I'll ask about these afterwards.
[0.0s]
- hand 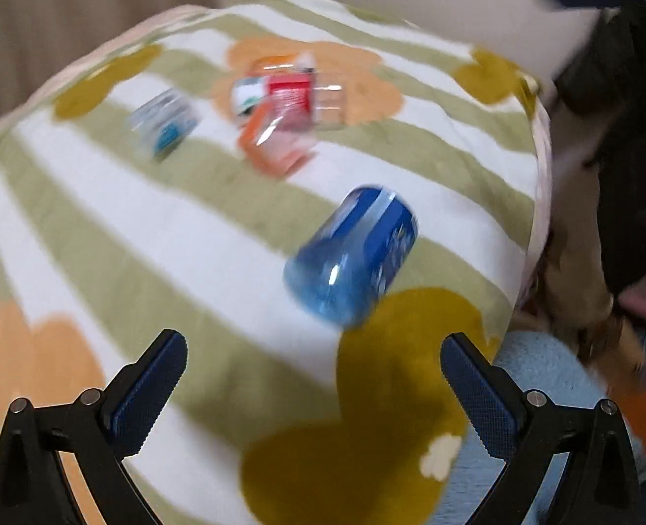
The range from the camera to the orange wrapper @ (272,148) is 11.0 inches.
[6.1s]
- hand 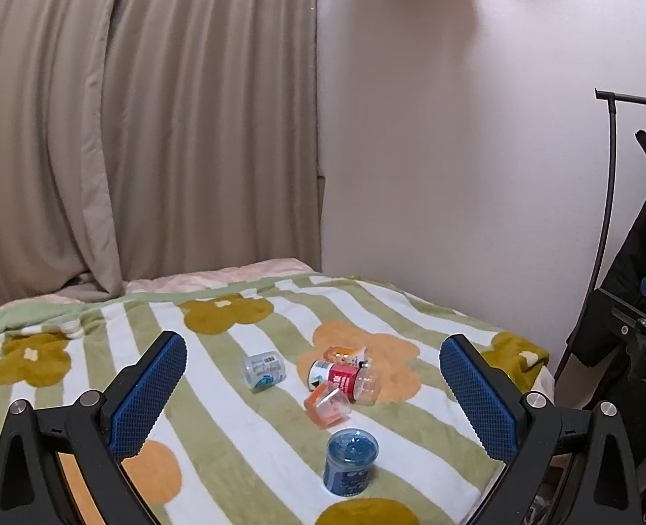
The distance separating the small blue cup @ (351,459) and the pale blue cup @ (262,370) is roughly 10.5 inches.
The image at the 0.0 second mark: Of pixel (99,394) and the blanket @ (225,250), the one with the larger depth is the blanket @ (225,250).
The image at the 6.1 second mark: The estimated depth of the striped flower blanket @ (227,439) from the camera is 15.4 inches.
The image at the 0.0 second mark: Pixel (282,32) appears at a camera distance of 15.7 inches.
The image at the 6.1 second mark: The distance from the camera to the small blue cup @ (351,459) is 12.1 inches.
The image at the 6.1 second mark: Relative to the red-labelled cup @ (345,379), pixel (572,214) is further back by 3.2 inches.
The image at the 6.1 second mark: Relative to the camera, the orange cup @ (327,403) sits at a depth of 18.2 inches.
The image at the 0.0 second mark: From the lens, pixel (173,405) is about 7.1 inches away.
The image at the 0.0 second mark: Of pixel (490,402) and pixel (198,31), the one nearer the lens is pixel (490,402).
